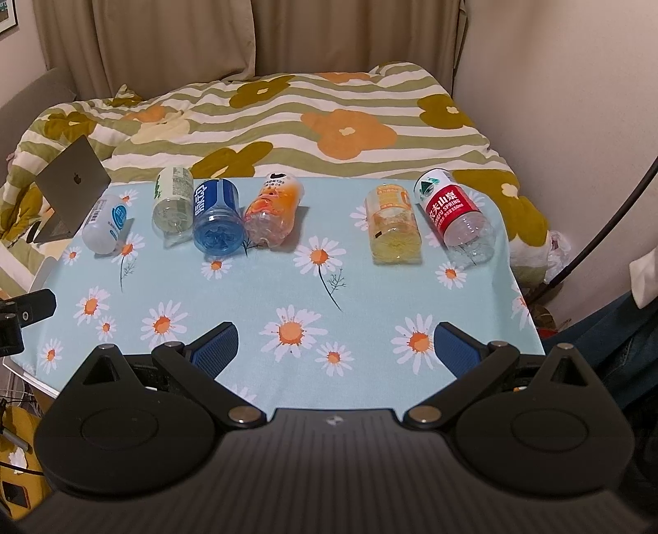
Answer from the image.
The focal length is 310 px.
Operator: Range to the point at (119, 84)? Report lengths in mm. A rough figure will do. Leave out the unit.
Robot: 1223
Operator: Range to the blue cup near (217, 216)? Report lengths in mm. A rough figure will do. Leave out the unit.
Robot: 332
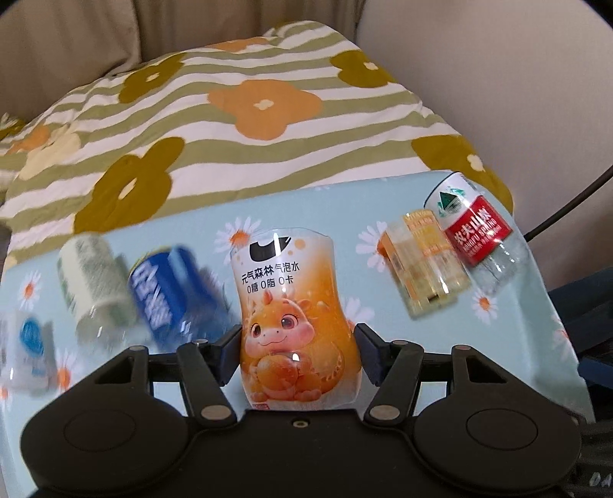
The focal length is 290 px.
Operator: Range to the blue-labelled bottle near (172, 291)? Report lengths in mm. A rough figure will do. Leave out the unit.
Robot: 185
Operator: Range to the orange cup near (293, 307)? Report lengths in mm. A rough figure will do. Leave out the unit.
Robot: 121
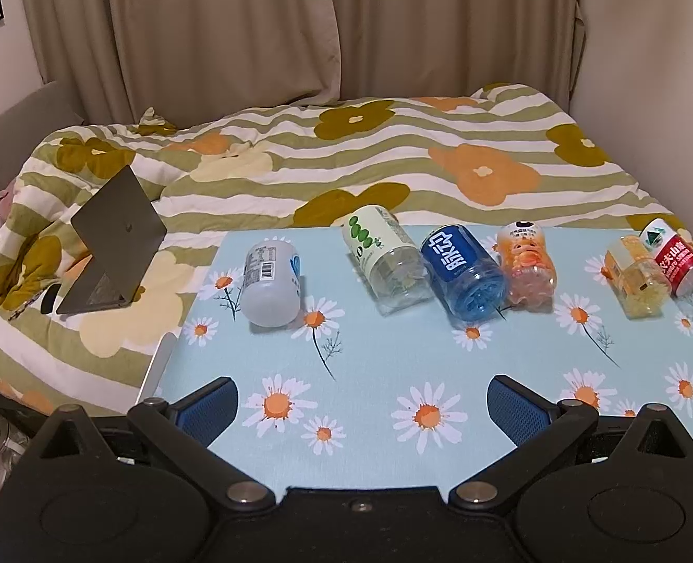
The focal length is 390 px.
Operator: Range to the daisy-print table near (397, 363)? Report lengths in mm. A rough figure will do. Leave out the unit.
Robot: 354
Operator: Range to the flowered bedspread near (423, 160)? Report lengths in mm. A rough figure will do. Leave out the unit.
Robot: 893
